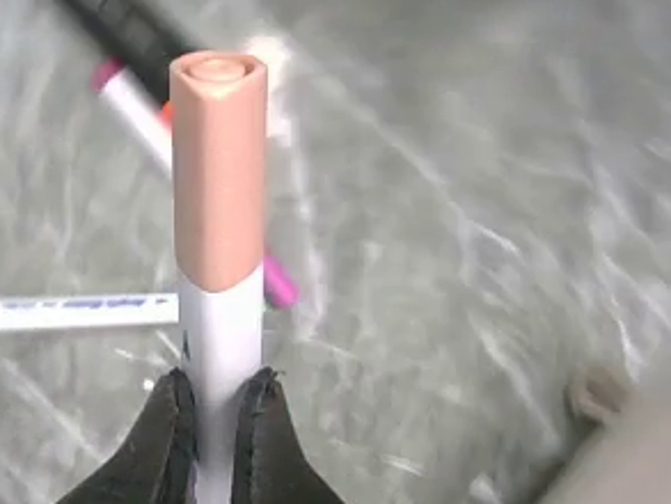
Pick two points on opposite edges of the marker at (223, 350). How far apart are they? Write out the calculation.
True size ≈ 1.2 cm
Edges: (182, 350), (262, 350)
Apparent size = 262 - 182 = 80 px
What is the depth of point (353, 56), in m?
0.382
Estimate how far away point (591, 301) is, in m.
0.415
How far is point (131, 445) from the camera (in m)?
0.112
